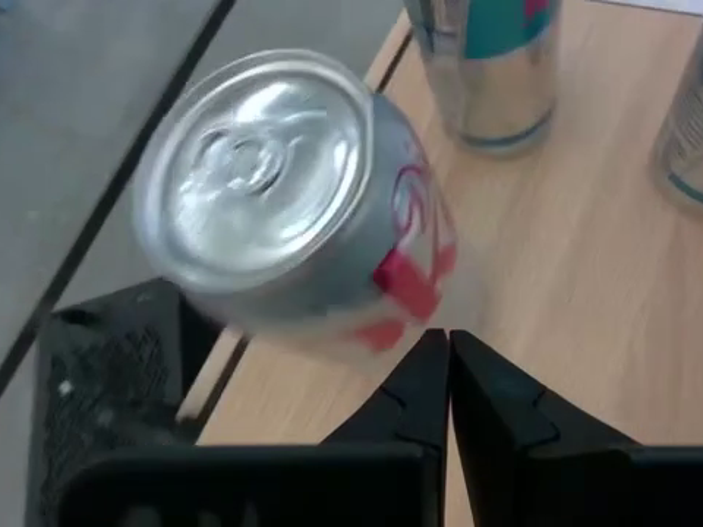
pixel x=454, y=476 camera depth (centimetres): 16.9
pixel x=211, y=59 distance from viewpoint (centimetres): 162.5
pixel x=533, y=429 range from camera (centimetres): 6.0
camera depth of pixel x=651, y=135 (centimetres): 18.2
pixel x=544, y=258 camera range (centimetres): 18.3
